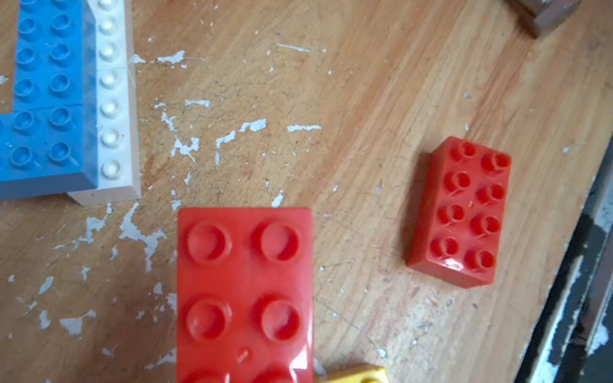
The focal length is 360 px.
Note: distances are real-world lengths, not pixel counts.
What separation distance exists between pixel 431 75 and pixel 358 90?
4.4 centimetres

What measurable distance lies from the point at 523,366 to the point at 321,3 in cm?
21.3

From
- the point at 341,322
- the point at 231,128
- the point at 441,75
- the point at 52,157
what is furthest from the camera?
the point at 441,75

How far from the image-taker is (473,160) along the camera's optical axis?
195 millimetres

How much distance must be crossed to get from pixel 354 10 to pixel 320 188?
0.112 metres

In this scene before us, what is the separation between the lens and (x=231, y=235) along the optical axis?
0.084 meters

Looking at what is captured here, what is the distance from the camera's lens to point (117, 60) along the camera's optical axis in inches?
6.57

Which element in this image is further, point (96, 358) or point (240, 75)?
point (240, 75)

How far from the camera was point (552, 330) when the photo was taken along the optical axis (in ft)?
0.642

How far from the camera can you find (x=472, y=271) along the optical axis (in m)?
0.177

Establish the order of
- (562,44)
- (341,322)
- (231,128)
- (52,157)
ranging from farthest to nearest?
(562,44) → (231,128) → (341,322) → (52,157)

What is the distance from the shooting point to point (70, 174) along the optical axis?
130mm

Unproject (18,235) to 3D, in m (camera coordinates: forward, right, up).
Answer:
(0.155, -0.146, -0.021)

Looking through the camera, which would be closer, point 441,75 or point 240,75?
point 240,75

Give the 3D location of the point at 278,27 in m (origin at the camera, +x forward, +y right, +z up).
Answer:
(0.225, -0.020, 0.092)

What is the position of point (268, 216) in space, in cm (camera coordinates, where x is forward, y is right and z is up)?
(8.7, -1.0, -0.6)

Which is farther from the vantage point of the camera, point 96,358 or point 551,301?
point 551,301

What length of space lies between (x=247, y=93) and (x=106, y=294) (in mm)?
127

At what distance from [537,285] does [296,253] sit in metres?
0.164

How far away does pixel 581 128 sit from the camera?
0.776ft

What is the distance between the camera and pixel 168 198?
0.582 feet

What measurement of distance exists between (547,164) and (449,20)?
9.7cm

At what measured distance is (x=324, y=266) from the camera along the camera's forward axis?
0.182m
